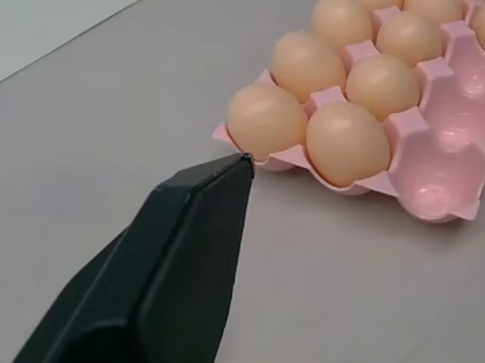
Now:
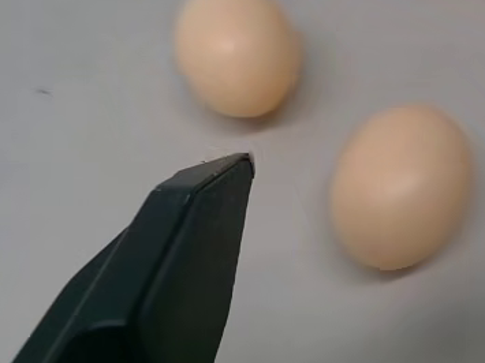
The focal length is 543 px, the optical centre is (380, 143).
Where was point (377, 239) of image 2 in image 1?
out of view
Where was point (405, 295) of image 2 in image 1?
out of view
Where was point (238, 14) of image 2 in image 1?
hidden
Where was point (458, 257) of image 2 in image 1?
out of view
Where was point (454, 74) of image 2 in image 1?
[327, 308]
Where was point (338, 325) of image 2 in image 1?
out of view
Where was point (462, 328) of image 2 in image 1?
out of view
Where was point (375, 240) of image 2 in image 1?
out of view
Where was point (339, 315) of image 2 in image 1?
out of view
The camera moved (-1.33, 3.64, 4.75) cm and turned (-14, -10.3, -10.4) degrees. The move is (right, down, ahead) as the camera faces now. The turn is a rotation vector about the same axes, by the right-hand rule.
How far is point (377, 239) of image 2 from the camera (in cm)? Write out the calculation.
In image 1: out of view, so can't triangulate
Estimated depth ≈ 13.3 cm
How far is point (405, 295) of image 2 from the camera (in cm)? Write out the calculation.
In image 1: out of view, so can't triangulate
Estimated depth ≈ 14.9 cm
